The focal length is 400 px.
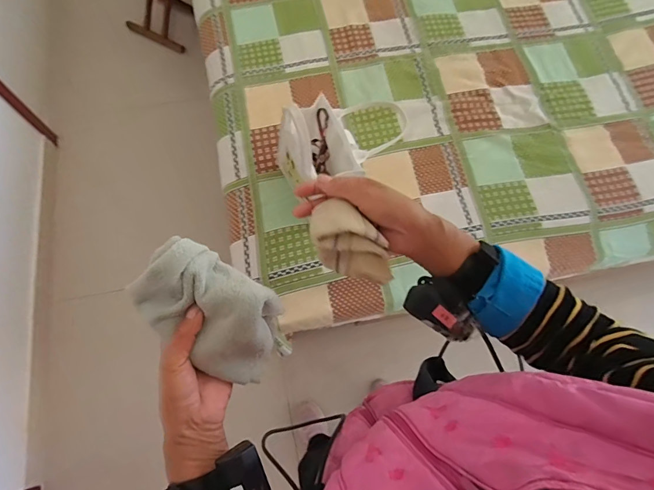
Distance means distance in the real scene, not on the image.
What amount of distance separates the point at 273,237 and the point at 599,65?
45.66 inches

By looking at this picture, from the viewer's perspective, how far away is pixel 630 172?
1124 millimetres

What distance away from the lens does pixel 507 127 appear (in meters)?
1.131

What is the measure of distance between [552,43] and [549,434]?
1.409 metres

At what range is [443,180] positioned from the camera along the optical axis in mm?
1083

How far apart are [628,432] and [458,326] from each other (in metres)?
0.191

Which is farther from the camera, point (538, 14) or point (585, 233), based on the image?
point (538, 14)

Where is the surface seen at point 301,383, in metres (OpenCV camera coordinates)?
(-0.117, 0.632, 1.820)

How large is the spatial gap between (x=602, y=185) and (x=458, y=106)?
43.1 cm

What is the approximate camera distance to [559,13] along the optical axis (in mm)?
1333

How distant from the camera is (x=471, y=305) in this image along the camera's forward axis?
393 mm

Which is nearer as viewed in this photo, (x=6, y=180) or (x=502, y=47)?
(x=502, y=47)

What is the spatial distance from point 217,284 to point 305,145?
1.425ft

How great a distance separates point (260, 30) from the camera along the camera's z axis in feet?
4.011

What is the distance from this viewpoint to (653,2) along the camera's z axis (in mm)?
1408

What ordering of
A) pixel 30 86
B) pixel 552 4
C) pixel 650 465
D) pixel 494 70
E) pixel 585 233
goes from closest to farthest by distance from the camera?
pixel 650 465, pixel 585 233, pixel 494 70, pixel 552 4, pixel 30 86

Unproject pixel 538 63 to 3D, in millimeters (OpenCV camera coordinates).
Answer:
(640, -552, 1238)

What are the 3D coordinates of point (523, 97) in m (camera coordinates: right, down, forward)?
(0.568, -0.429, 1.180)

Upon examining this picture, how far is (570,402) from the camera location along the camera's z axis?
0.249 metres

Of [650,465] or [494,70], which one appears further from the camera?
[494,70]

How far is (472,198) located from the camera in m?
1.054

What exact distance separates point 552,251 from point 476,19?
0.769m

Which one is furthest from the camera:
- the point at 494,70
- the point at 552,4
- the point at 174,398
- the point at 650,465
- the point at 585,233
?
the point at 552,4
